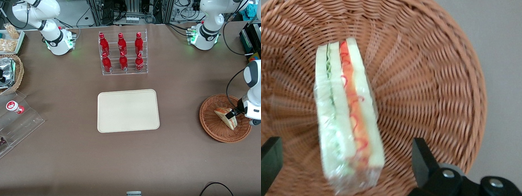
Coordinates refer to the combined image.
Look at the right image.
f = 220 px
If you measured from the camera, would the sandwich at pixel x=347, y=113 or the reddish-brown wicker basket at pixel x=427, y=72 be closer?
The sandwich, it seems.
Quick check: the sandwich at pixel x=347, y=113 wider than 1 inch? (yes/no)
yes
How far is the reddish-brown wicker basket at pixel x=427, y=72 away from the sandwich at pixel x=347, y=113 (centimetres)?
Straight line: 12.9 centimetres.
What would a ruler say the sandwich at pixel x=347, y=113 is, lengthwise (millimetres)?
I'd say 155 millimetres.
